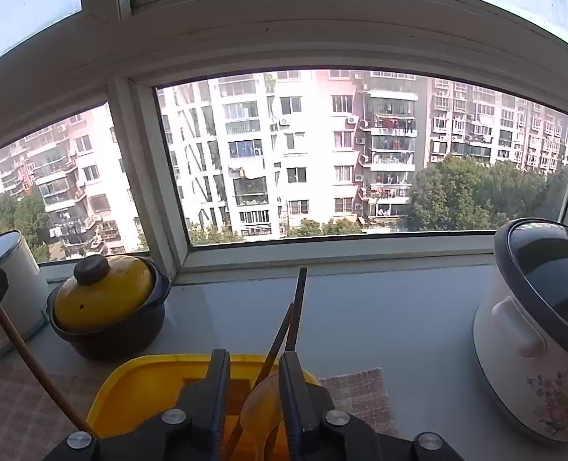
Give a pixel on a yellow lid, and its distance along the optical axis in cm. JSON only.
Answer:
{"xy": [106, 302], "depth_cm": 31.2}

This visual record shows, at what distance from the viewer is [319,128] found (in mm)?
446

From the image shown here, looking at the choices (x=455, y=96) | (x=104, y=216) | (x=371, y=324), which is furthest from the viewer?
(x=104, y=216)

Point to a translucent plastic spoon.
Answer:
(261, 410)

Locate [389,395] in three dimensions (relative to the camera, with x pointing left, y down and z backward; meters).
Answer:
(-0.118, 0.170, -0.284)

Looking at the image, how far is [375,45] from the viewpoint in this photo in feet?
1.086

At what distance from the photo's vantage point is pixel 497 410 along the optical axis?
244mm

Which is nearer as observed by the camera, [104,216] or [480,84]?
[480,84]

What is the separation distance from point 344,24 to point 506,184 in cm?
42.5

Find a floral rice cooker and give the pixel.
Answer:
(558, 345)

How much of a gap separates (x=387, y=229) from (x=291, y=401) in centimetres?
49.2

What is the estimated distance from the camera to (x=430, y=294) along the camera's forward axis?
432mm

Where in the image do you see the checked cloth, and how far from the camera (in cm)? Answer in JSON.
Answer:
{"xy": [10, 410], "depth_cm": 24.0}

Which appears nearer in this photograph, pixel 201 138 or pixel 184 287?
pixel 201 138

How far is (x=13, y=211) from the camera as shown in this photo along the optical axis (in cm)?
46.6

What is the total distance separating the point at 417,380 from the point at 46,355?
1.707ft

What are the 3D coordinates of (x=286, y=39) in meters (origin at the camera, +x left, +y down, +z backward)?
(-0.009, -0.231, -0.321)

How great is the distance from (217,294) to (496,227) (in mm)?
564

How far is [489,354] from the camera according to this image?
0.849ft

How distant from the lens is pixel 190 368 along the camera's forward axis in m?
0.187

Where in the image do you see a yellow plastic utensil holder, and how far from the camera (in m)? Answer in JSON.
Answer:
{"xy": [126, 382], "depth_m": 0.171}

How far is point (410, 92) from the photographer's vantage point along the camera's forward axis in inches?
16.42
